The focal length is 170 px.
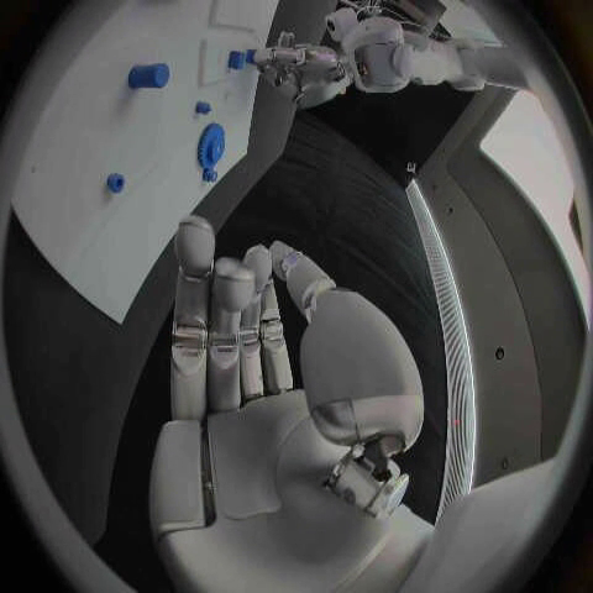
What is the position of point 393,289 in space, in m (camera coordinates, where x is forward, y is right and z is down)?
(1.185, 0.815, -0.038)

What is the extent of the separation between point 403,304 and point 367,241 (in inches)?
20.42

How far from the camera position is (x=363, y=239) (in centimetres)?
130.8

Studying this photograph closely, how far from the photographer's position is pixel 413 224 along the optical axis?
1.965 m

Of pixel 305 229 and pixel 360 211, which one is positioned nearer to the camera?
pixel 305 229

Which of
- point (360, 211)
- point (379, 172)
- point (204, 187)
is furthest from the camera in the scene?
point (379, 172)

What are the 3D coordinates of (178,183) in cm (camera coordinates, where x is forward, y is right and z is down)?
(18.4, -16.2, -12.8)

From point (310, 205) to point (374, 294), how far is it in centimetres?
73.8

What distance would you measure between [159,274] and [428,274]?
7.326 ft

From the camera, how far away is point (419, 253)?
165.2cm

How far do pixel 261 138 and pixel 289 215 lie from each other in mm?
726

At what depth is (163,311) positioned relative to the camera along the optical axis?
0.951 ft

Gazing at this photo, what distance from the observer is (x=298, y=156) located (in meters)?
1.559

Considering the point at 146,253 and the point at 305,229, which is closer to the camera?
the point at 146,253

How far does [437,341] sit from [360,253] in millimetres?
1007

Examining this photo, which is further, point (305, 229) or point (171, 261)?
point (305, 229)

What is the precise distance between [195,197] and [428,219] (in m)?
2.819

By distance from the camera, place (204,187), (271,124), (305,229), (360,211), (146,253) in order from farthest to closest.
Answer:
(360,211) → (305,229) → (271,124) → (204,187) → (146,253)

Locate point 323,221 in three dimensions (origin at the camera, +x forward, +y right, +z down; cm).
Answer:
(121.6, 24.1, -45.5)

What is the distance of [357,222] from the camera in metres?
1.375

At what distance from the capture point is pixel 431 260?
1.621 meters

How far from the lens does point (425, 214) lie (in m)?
1.932

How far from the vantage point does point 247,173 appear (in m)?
0.458
